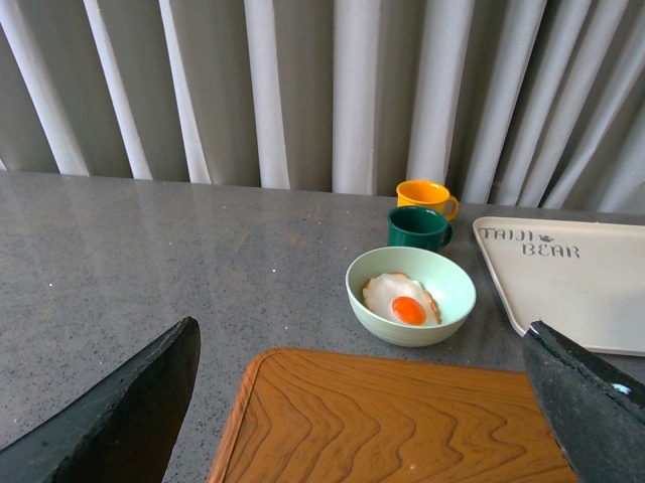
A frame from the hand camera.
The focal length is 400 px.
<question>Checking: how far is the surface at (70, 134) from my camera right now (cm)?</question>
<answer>70.6</answer>
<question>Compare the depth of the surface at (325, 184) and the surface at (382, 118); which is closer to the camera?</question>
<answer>surface at (382, 118)</answer>
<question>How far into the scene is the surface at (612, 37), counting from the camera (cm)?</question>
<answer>51.2</answer>
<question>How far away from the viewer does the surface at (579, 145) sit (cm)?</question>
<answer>61.4</answer>
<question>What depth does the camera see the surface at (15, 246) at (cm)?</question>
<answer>55.5</answer>
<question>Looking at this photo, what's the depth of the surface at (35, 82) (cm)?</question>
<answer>64.7</answer>
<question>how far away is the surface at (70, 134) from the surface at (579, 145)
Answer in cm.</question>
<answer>85.0</answer>
